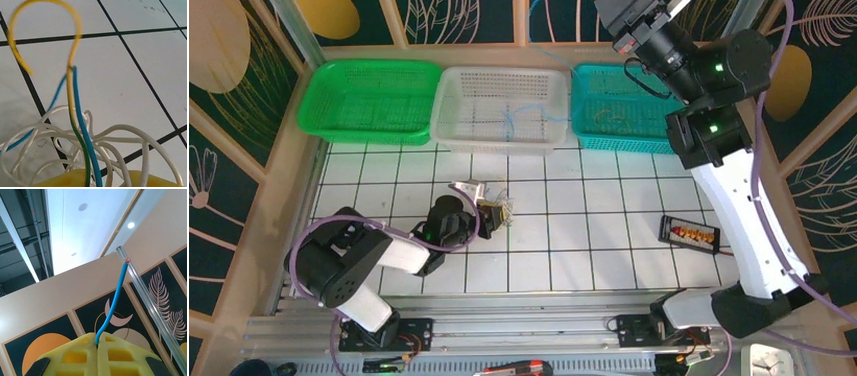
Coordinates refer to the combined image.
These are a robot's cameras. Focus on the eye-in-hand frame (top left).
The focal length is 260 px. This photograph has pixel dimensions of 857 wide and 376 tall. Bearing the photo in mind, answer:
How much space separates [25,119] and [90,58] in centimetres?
7.4

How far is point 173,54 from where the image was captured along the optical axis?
0.839 feet

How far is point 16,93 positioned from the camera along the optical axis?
153 mm

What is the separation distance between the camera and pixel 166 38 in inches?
10.39

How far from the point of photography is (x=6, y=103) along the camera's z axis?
0.147 meters

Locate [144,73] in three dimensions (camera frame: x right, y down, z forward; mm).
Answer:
(44, -17, 219)

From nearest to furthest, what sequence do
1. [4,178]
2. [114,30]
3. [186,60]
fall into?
[4,178] < [114,30] < [186,60]

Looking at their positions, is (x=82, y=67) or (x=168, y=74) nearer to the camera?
(x=82, y=67)

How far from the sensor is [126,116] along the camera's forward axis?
184 mm

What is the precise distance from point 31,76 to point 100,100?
0.165ft

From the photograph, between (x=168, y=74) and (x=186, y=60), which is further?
(x=186, y=60)

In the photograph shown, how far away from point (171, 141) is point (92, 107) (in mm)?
68

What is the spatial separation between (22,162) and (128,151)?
0.070m

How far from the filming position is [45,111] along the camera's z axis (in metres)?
0.156

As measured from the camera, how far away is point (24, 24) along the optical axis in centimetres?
18.2

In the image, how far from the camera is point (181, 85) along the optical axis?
23.5 centimetres

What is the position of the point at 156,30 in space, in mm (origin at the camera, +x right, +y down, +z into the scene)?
(66, -66, 264)

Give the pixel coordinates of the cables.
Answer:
(81,140)
